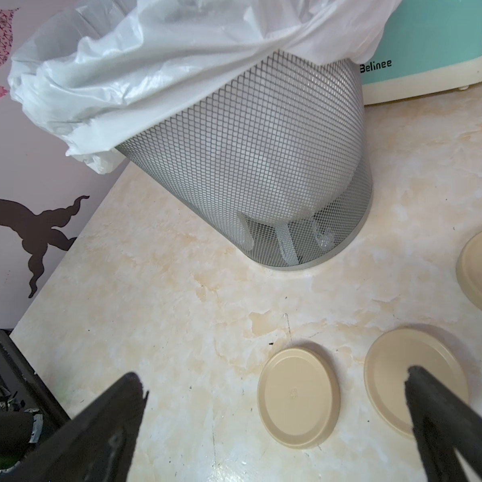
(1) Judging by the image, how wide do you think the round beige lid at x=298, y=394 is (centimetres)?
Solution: 8.9 centimetres or so.
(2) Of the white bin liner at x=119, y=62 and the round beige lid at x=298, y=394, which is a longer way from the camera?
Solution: the round beige lid
